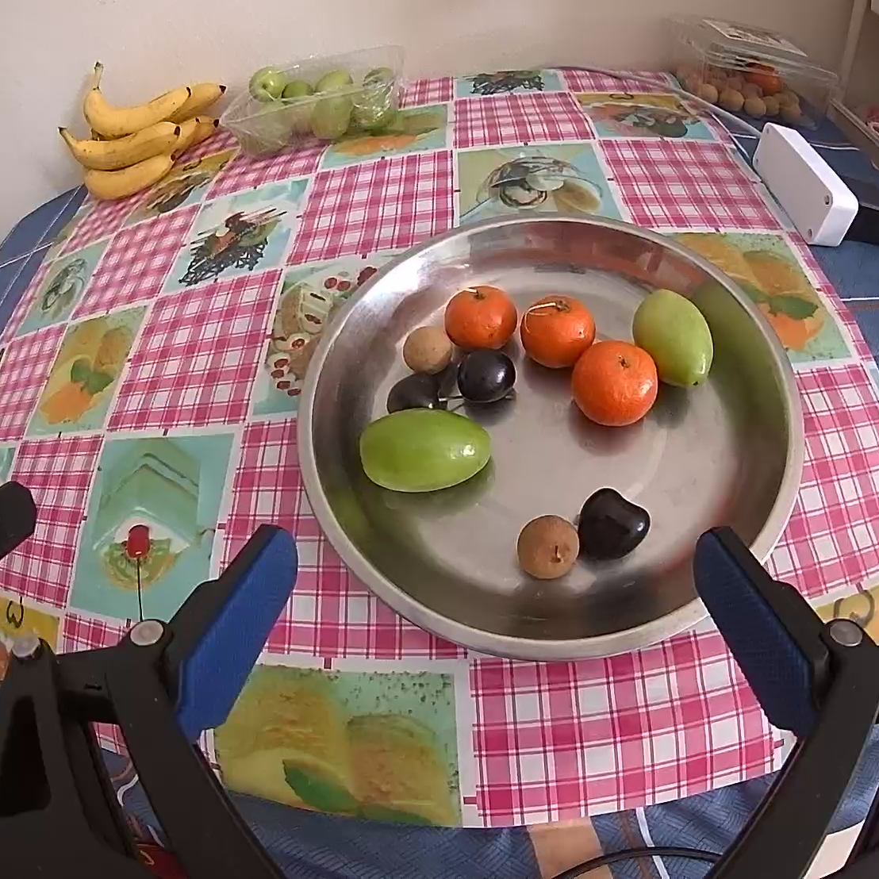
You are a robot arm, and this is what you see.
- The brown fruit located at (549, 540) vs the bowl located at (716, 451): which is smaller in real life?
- The brown fruit.
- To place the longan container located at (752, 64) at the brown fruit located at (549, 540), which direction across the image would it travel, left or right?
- Left.
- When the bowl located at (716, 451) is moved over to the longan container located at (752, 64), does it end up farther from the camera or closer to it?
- Farther.
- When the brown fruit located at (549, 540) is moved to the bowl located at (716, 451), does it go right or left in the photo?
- Right.
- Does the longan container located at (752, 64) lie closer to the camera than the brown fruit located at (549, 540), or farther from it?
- Farther.
